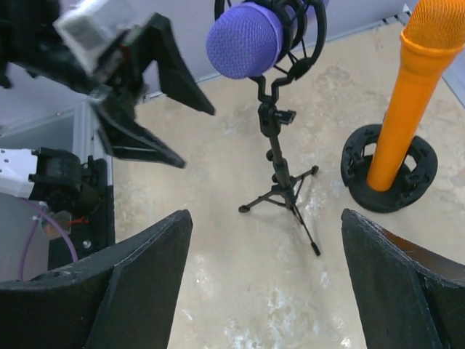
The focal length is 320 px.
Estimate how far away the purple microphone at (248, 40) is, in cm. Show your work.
Real size ≈ 5.2 cm
Opposite edges: (206, 40), (282, 40)
Size in the image = 282 − 206 = 76 px
Distance = focal length × real size ÷ size in the image = 320 × 5.2 ÷ 76 = 21.9 cm
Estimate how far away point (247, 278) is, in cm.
51.7
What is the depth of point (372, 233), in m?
0.11
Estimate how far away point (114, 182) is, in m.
0.65
